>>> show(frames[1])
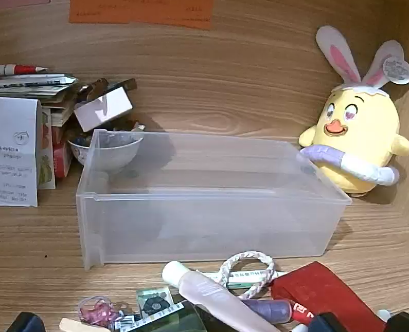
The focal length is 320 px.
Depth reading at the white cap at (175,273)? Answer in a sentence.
The camera sees the white cap at (175,273) at a depth of 25 cm.
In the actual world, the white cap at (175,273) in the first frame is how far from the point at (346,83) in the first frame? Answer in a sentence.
The real-world distance between the white cap at (175,273) in the first frame and the point at (346,83) in the first frame is approximately 45 cm.
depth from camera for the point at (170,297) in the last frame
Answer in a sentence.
The distance from the camera to the point at (170,297) in the last frame is 22 cm.
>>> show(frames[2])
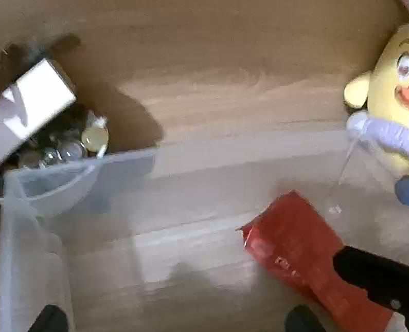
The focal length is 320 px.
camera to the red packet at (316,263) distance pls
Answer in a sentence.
The scene depth at the red packet at (316,263) is 20 cm.
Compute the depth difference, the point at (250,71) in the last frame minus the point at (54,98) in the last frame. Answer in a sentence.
The difference in camera distance, the point at (250,71) in the last frame minus the point at (54,98) in the last frame, is 13 cm.
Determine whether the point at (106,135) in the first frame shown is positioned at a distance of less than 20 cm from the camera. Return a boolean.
False
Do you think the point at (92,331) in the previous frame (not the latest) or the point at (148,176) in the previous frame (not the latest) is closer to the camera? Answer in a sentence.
Weighing the point at (92,331) in the previous frame (not the latest) against the point at (148,176) in the previous frame (not the latest) for camera distance, the nearer is the point at (92,331) in the previous frame (not the latest).
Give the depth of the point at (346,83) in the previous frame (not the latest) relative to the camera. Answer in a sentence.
Relative to the camera, the point at (346,83) in the previous frame (not the latest) sits at a depth of 51 cm.
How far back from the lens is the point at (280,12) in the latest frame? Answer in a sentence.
Seen from the camera, the point at (280,12) in the latest frame lies at a depth of 27 cm.
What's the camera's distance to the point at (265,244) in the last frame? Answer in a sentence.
The estimated depth of the point at (265,244) in the last frame from the camera is 20 cm.
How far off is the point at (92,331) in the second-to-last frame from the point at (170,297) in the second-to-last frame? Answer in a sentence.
A string stretched from the point at (170,297) in the second-to-last frame to the point at (92,331) in the second-to-last frame would measure 6 cm.
